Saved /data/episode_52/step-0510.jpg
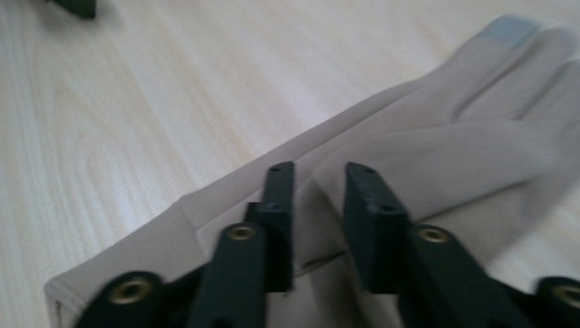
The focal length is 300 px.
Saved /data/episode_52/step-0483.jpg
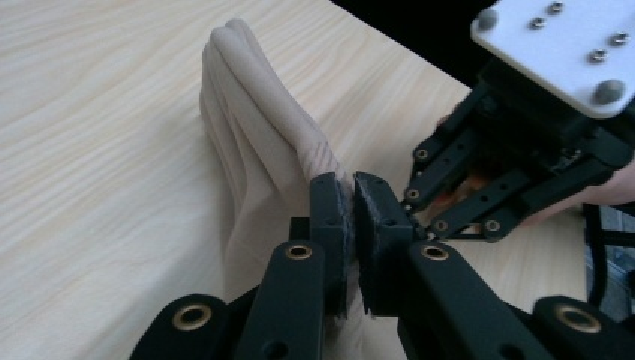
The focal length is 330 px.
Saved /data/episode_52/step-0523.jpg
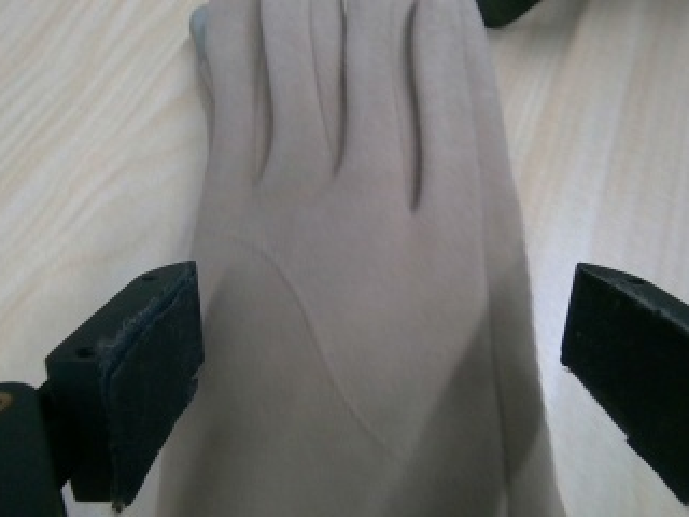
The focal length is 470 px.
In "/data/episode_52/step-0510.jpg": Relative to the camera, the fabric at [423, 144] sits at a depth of 0.098 meters.
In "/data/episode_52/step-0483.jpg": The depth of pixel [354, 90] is 0.288 meters.
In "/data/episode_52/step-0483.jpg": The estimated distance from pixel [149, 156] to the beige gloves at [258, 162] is 0.083 meters.
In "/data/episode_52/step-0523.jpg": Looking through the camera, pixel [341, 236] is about 0.137 meters away.
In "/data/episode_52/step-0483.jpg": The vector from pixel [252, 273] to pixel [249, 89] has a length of 0.089 meters.
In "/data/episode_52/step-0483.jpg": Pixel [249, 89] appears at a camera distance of 0.146 meters.
